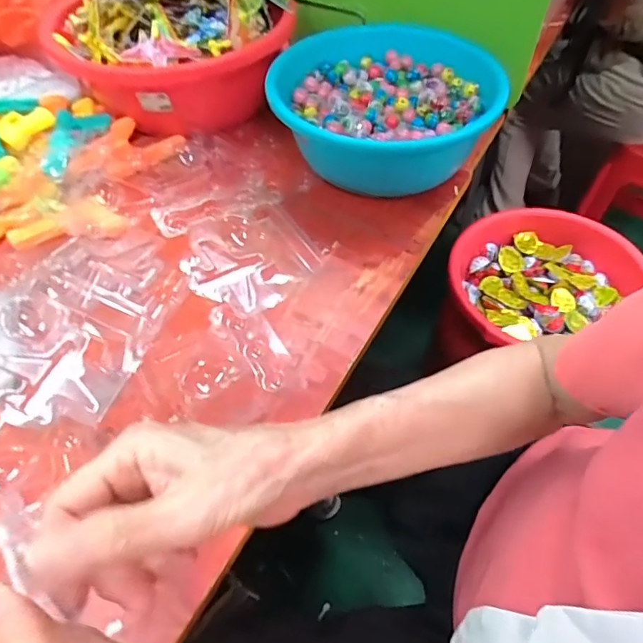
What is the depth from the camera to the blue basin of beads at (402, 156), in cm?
60.3
